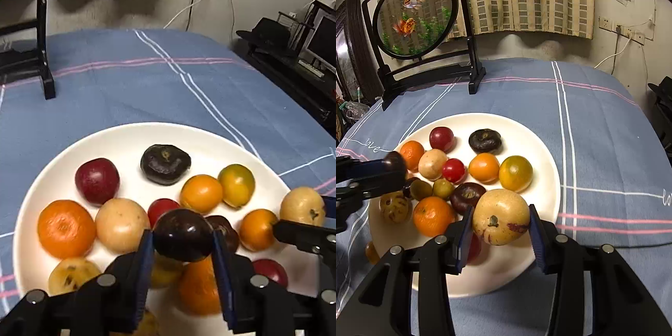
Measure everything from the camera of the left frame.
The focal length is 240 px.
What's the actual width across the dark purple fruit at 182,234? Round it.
0.03 meters.
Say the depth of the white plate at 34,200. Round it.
0.16 meters.
